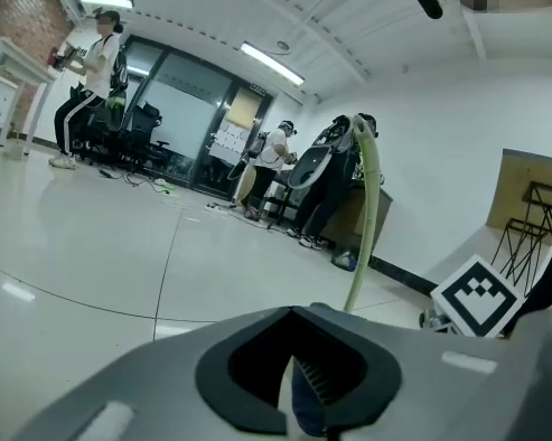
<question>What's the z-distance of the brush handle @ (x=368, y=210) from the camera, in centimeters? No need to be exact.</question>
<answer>Approximately 23 cm.</answer>
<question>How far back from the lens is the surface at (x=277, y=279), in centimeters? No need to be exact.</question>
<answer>Approximately 59 cm.</answer>
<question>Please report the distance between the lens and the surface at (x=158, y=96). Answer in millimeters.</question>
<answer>Approximately 2475 mm.</answer>
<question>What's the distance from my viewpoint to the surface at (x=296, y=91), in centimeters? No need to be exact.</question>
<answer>Approximately 320 cm.</answer>
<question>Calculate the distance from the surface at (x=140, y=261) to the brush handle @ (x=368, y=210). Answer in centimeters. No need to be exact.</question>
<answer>Approximately 52 cm.</answer>
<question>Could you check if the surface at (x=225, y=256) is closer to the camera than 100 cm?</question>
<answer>Yes.</answer>
